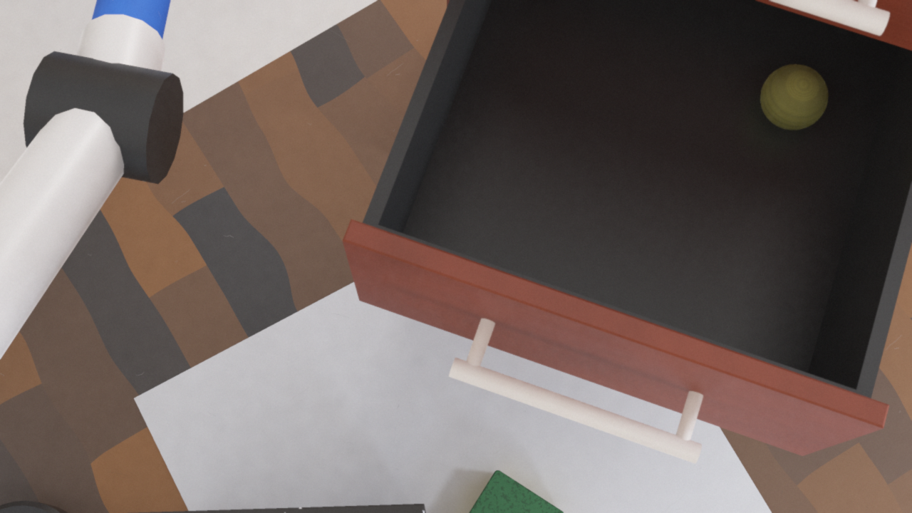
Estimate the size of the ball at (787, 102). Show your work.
True span ≈ 3.9 cm
Edge pixels: (770, 120), (817, 73)
Span in pixels = √((817 − 770)² + (120 − 73)²) = 66 px
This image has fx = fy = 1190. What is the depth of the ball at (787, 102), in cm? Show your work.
Distance from the camera = focal length × true span ÷ span in pixels = 1190 × 3.9 ÷ 66 = 70.3 cm
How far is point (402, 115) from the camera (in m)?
1.062
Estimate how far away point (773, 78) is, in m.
0.715
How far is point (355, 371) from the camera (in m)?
1.000
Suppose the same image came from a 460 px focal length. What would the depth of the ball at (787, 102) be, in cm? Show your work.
Distance from the camera = focal length × true span ÷ span in pixels = 460 × 3.9 ÷ 66 = 27.2 cm
